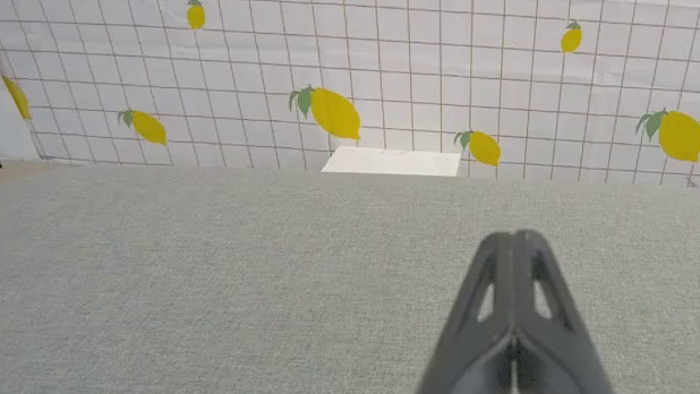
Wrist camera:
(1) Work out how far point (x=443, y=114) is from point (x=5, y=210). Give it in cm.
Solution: 64.2 centimetres
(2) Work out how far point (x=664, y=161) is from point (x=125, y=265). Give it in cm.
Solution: 84.4 centimetres
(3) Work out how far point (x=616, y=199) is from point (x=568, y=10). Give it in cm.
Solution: 51.8 centimetres
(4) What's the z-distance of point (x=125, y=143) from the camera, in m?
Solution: 1.165 metres
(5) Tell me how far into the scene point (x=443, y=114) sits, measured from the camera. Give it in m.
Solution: 0.957 metres
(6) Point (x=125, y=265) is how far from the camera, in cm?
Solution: 39.5 centimetres
